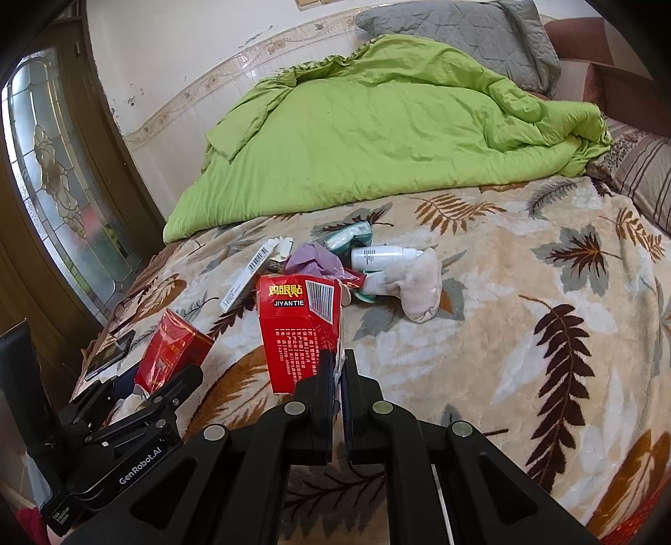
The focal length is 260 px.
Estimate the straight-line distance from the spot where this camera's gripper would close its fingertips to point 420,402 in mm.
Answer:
90

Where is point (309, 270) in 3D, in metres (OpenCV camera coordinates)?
(-0.021, -0.019, 0.251)

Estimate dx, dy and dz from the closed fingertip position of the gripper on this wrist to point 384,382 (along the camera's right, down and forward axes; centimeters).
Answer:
(4.2, 3.8, 6.6)

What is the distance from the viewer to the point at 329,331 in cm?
14.3

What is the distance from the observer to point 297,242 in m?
0.449

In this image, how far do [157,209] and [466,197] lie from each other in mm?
1261

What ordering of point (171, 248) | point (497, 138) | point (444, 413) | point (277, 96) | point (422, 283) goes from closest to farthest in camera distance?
1. point (444, 413)
2. point (422, 283)
3. point (497, 138)
4. point (277, 96)
5. point (171, 248)

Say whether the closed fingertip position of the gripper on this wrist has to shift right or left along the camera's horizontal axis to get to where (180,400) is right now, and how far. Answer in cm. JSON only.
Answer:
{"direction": "left", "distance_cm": 10.4}

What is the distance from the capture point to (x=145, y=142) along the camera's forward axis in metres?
0.854

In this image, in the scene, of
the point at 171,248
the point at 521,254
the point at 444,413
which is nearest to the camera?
the point at 444,413

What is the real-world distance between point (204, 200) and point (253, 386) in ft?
1.831

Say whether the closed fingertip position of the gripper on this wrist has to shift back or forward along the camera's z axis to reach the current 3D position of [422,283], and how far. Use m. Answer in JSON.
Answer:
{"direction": "forward", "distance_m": 0.088}

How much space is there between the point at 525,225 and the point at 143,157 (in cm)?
144.2

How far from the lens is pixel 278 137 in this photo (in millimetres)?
548

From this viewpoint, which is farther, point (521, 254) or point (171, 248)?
point (171, 248)

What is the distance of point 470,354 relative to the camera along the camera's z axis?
0.606ft

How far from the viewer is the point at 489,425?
135mm

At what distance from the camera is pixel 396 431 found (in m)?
0.067

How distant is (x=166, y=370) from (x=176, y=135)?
115.9 cm

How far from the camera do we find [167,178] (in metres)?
0.999

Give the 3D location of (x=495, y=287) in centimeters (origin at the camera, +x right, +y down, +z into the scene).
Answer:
(16.8, -0.2, 22.5)

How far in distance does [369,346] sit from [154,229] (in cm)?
121.0

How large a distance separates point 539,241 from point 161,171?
1.416m

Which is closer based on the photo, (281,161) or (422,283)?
(422,283)

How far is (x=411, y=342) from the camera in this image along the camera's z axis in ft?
0.718

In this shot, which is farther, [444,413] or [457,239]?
[457,239]

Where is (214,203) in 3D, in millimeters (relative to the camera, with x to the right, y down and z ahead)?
(-301, -222, 588)
